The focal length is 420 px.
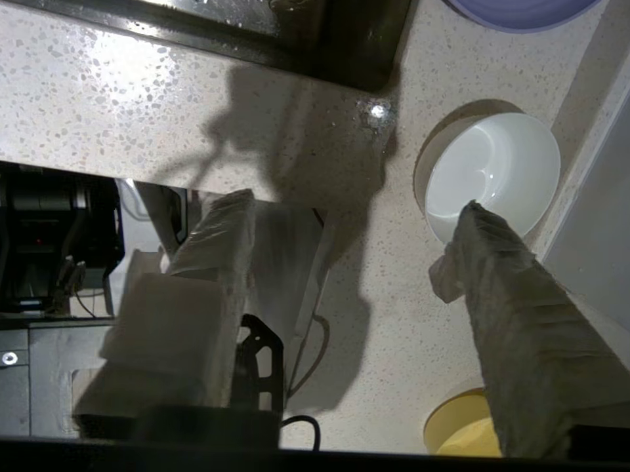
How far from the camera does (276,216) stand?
1.189ft

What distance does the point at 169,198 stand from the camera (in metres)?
0.339

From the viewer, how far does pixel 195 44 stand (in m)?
0.290

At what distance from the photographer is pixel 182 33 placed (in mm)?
291

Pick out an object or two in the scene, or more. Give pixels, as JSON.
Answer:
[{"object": "white bowl", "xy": [502, 164]}, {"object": "bench", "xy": [59, 92]}]

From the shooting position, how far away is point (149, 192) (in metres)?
0.333
